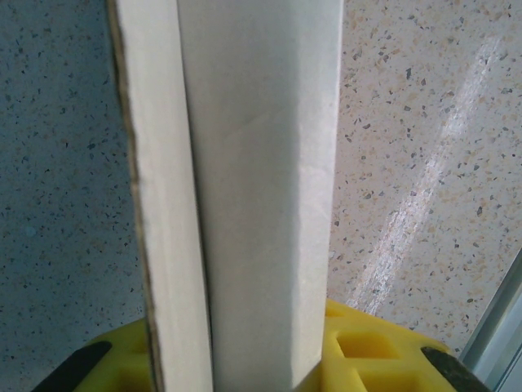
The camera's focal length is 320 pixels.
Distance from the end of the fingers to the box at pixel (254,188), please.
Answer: approx 5.7 centimetres
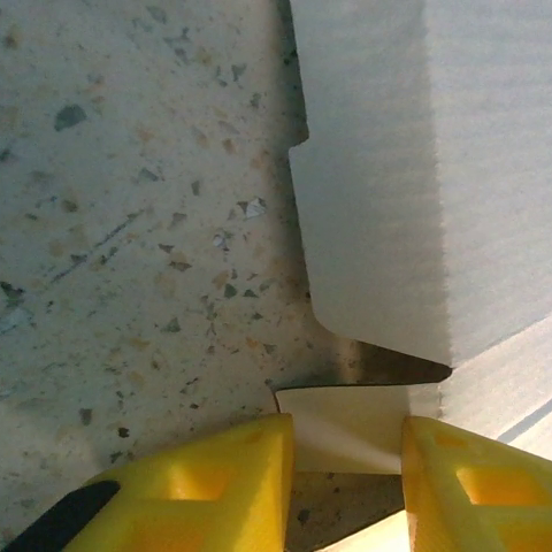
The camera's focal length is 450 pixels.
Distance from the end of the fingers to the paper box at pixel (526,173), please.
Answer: approx 6.7 centimetres
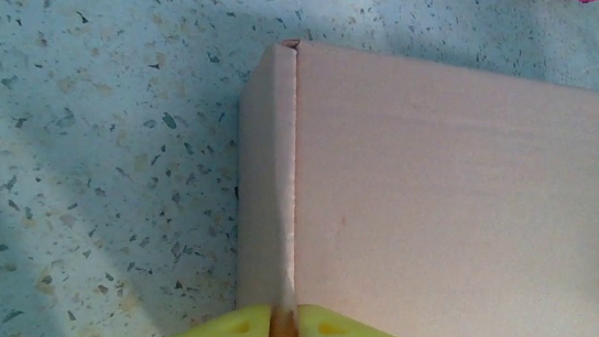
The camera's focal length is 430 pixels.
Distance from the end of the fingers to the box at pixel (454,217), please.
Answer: approx 6.5 centimetres
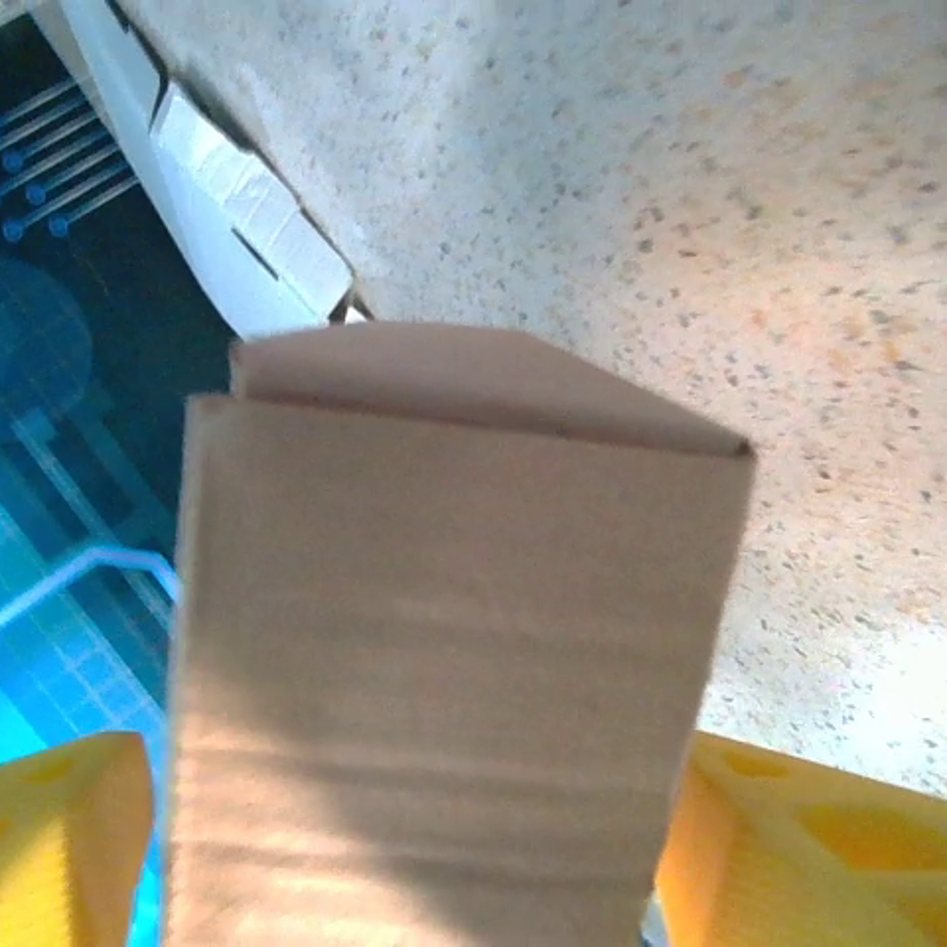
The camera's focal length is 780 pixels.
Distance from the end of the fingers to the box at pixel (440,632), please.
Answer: approx 3.6 centimetres
